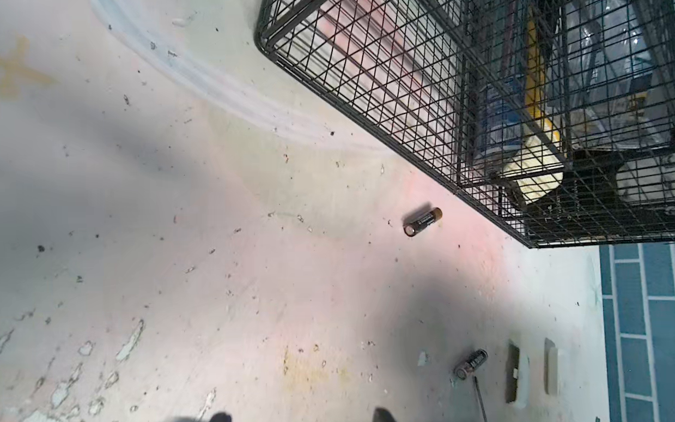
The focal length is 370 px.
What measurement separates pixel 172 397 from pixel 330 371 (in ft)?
0.311

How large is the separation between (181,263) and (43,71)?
0.090 metres

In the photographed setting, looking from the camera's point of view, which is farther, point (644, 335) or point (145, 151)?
point (644, 335)

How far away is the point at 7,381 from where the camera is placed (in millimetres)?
113

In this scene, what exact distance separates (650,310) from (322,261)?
2.390 ft

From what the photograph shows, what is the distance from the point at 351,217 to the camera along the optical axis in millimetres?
248

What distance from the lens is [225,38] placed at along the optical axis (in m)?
0.193

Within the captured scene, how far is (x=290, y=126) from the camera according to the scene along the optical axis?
219 mm

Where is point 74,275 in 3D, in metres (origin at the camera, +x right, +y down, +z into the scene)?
(-0.102, 0.023, 0.131)

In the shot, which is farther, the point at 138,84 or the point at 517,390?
the point at 517,390

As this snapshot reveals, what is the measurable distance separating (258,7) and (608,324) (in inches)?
31.55

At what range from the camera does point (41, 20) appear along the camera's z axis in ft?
0.434

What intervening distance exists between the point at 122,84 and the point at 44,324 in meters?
0.096

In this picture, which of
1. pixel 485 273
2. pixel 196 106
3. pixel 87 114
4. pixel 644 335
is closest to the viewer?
pixel 87 114

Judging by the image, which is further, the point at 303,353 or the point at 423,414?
the point at 423,414

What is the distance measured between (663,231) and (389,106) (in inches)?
11.55

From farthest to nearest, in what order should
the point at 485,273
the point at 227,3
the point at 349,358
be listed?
1. the point at 485,273
2. the point at 349,358
3. the point at 227,3

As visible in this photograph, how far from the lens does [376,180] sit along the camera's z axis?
0.892ft

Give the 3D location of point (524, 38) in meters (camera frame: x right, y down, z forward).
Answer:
(0.164, -0.143, 0.351)

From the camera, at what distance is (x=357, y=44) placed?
27.0cm

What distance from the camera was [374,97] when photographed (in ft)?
0.894

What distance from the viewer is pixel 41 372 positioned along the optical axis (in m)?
0.120

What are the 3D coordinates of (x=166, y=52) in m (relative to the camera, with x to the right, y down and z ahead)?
(-0.083, -0.071, 0.168)
